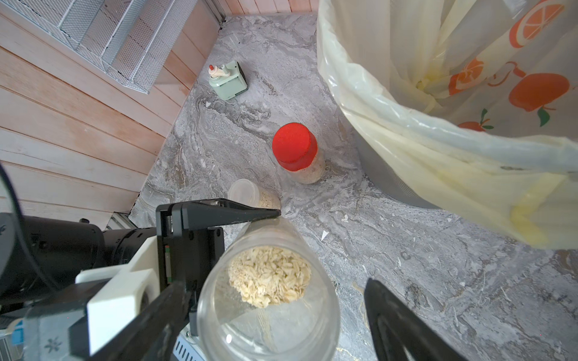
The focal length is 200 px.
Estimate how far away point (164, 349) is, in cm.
8.0
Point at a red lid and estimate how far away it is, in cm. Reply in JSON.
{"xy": [293, 139], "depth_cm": 31.5}
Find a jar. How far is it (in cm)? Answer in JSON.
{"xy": [245, 192], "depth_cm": 34.1}
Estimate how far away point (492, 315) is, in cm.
27.9
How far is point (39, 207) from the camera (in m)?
0.511
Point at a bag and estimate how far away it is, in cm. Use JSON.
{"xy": [450, 78], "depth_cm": 31.1}
